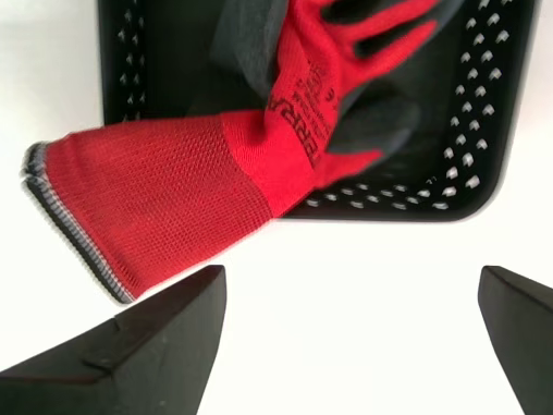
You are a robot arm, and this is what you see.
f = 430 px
The surface at (x=88, y=352) — depth, in centimetres? A rough figure will do. Reply in plain English. Answer: From where the picture was taken, the surface at (x=88, y=352) is about 6 centimetres away.
how far away is the surface at (x=148, y=324) from the camera in this shot
Use centimetres. A rough figure will do. Reply in plain English. Answer: The distance from the camera to the surface at (x=148, y=324) is 7 centimetres.
which is nearer, the surface at (x=515, y=346) or the surface at (x=523, y=232)
Reply in plain English. Answer: Of the surface at (x=515, y=346) and the surface at (x=523, y=232), the one in front from the camera's view is the surface at (x=515, y=346).
Which of the surface at (x=319, y=381) and the surface at (x=86, y=11) is at the greater distance from the camera? Reply in plain English. Answer: Checking the surface at (x=319, y=381) against the surface at (x=86, y=11), the farther from the camera turns out to be the surface at (x=319, y=381).
